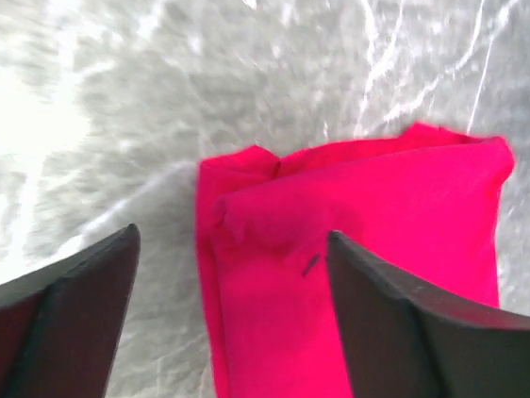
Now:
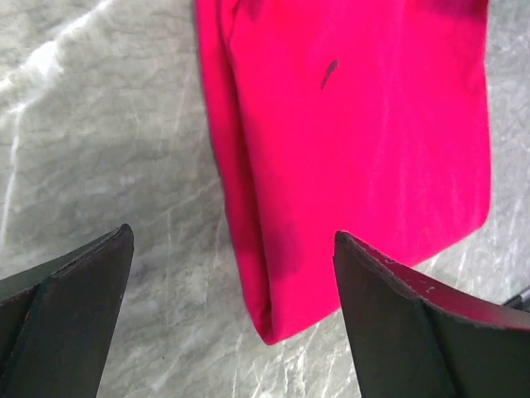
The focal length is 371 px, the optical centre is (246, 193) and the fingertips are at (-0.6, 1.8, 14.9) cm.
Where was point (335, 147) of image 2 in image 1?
[313, 315]
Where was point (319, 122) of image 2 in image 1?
[298, 295]
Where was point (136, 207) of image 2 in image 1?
[131, 357]
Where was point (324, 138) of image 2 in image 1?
[302, 308]
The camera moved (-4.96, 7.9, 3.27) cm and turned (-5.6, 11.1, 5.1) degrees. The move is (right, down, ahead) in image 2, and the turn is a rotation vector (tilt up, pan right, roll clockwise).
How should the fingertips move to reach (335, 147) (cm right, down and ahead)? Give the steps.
In image 1: (313, 315)
Lens distortion: small
Corrected for the turn = (313, 315) rotated by (5.6, -11.1, -5.1) degrees = (248, 271)
Parallax in y = 271 - 147 = 124 px
Pixels from centre = 271 - 193 = 78 px
Depth = (focal length * move down - pixels from centre * move ahead) / parallax = (371 * 7.9 - 78 * 3.27) / 124 = (2930.9 - 255.06) / 124 = 2675.84 / 124 = 21.6 cm
Right of the camera = (x - centre x) * depth / focal length = (335 - 246) * 21.6 / 371 = 5.2 cm
Down from the camera = (y - centre y) * depth / focal length = (147 - 193) * 21.6 / 371 = -2.7 cm
Offset = (right, down, depth) - fingertips = (5.2, -2.7, 21.6) - (-0.6, 1.8, 14.9) = (5.8, -4.5, 6.7) cm
Between the fingers? no
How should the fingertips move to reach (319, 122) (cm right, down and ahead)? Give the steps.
In image 1: (298, 295)
Lens distortion: small
Corrected for the turn = (298, 295) rotated by (5.6, -11.1, -5.1) degrees = (232, 254)
Parallax in y = 254 - 122 = 132 px
Pixels from centre = 254 - 193 = 61 px
Depth = (focal length * move down - pixels from centre * move ahead) / parallax = (371 * 7.9 - 61 * 3.27) / 132 = (2930.9 - 199.47) / 132 = 2731.43 / 132 = 20.7 cm
Right of the camera = (x - centre x) * depth / focal length = (319 - 246) * 20.7 / 371 = 4.1 cm
Down from the camera = (y - centre y) * depth / focal length = (122 - 193) * 20.7 / 371 = -4.0 cm
Offset = (right, down, depth) - fingertips = (4.1, -4.0, 20.7) - (-0.6, 1.8, 14.9) = (4.7, -5.8, 5.8) cm
Between the fingers? no
